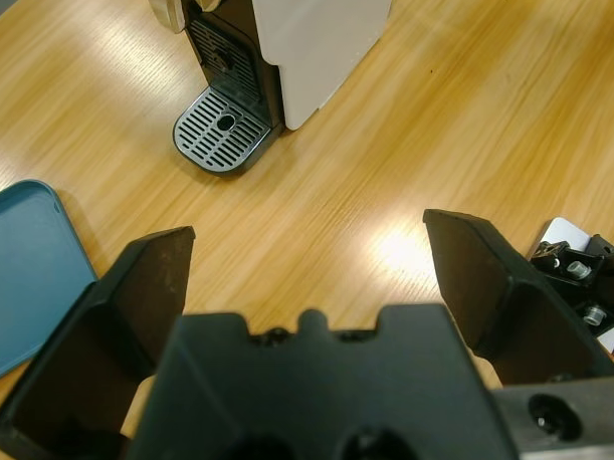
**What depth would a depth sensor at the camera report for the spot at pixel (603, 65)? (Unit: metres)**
~0.36 m

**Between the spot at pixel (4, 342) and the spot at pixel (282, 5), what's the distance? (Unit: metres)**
~0.38 m

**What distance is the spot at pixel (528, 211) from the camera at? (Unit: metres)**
~0.31 m

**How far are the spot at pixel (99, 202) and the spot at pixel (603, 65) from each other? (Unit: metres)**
~0.61 m

